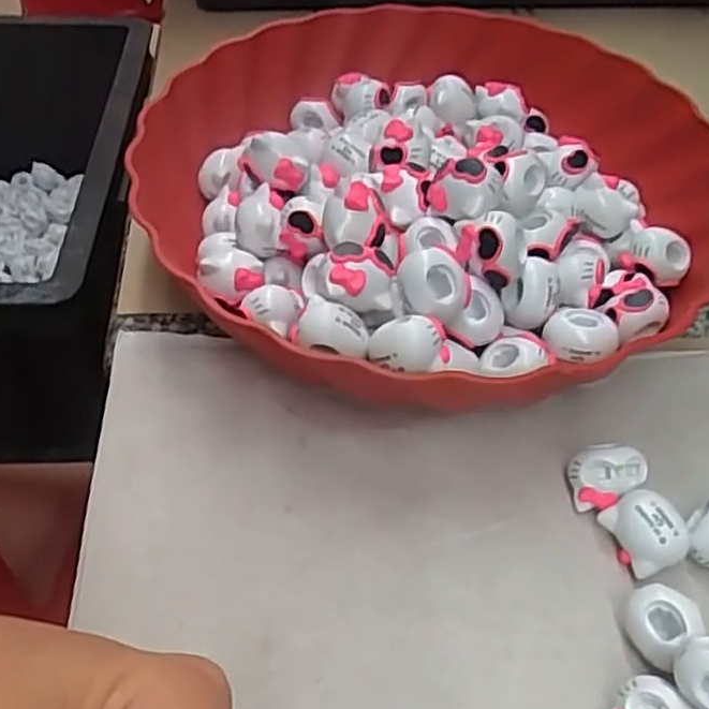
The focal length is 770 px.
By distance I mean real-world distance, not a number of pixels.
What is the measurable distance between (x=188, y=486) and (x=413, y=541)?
8.1 cm

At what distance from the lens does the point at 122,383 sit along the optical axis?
299 mm

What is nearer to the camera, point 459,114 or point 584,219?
point 584,219

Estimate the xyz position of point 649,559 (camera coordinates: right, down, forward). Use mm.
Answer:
(95, 66, 249)

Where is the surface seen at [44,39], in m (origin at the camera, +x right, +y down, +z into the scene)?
(-0.269, -0.273, 0.680)

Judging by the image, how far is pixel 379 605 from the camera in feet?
0.811

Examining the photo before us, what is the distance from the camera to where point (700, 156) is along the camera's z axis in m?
0.346

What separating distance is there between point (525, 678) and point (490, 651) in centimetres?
1.3

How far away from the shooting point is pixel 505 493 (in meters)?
0.277

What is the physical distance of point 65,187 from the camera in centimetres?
75.9

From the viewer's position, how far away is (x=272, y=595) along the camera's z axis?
0.247m

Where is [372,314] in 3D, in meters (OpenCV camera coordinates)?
(0.006, -0.014, 0.268)

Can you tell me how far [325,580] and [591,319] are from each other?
13.0 cm

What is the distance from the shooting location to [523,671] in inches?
9.21

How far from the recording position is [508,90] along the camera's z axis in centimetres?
37.6

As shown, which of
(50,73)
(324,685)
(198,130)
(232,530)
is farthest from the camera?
(50,73)

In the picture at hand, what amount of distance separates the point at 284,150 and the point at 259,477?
12.9cm

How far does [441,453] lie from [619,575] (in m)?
0.074

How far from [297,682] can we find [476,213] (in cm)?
16.7

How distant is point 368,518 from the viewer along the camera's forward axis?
10.59 inches

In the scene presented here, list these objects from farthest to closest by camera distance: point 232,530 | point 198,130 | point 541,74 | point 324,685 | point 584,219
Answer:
point 541,74, point 198,130, point 584,219, point 232,530, point 324,685

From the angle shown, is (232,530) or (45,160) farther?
(45,160)

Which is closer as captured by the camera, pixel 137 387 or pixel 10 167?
pixel 137 387
